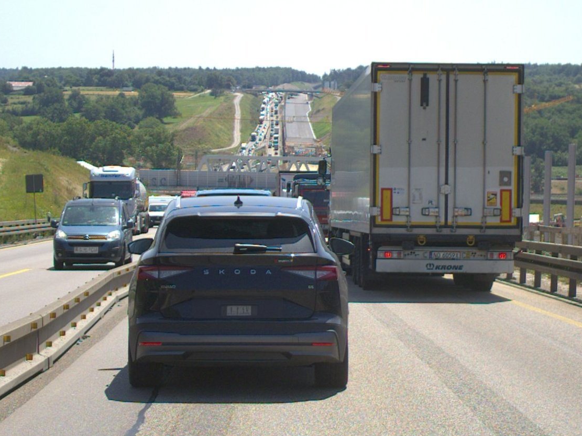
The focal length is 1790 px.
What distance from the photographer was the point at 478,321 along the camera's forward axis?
2439 cm

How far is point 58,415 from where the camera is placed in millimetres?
13077

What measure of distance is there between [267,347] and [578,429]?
2482 millimetres

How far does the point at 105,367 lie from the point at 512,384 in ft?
12.7

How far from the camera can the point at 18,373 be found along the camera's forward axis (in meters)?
14.2

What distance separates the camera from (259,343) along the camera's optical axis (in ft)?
44.7

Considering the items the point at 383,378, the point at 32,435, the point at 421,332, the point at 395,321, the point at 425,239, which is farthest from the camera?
the point at 425,239

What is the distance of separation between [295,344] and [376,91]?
66.9 feet

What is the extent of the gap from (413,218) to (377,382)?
14.6 metres

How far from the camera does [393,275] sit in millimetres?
32647

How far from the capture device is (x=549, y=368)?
1736 cm

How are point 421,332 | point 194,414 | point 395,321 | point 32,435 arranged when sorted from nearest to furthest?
point 32,435 < point 194,414 < point 421,332 < point 395,321

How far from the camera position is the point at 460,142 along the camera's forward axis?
30.1m

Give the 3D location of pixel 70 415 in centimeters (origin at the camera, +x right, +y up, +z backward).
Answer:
(-160, -143, -1304)

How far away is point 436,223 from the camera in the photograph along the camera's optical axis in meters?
30.2

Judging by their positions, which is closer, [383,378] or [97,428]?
[97,428]

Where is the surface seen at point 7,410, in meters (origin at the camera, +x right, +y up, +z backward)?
(-2.11, -1.43, -13.36)

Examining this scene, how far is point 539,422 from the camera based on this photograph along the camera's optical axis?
42.6ft

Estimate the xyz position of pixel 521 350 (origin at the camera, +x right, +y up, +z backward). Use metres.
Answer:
(2.47, -1.41, -19.26)

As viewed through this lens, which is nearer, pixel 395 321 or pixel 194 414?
pixel 194 414

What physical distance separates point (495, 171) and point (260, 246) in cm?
1677

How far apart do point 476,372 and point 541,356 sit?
1787 millimetres

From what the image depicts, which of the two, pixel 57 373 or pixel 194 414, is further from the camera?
pixel 57 373
